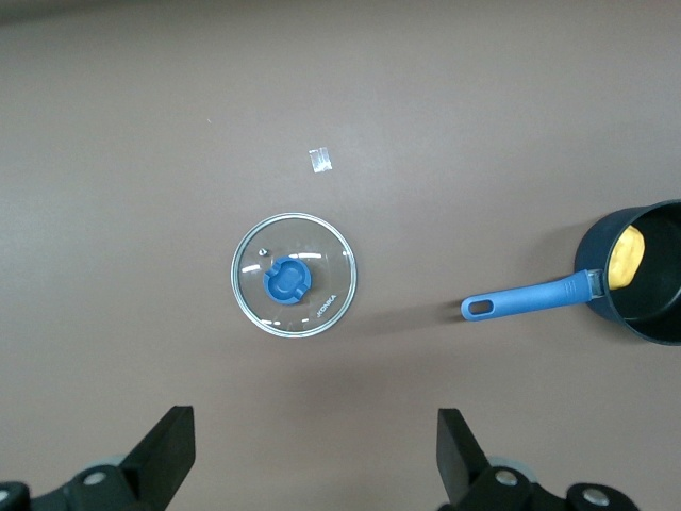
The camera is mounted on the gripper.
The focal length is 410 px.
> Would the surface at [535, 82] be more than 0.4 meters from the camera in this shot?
yes
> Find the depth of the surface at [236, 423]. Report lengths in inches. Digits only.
22.9
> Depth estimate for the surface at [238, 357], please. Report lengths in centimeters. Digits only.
57.4
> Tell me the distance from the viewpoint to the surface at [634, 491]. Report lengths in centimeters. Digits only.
57.0
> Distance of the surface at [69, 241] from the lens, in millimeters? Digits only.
568
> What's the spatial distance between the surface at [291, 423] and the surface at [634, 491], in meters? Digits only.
0.488
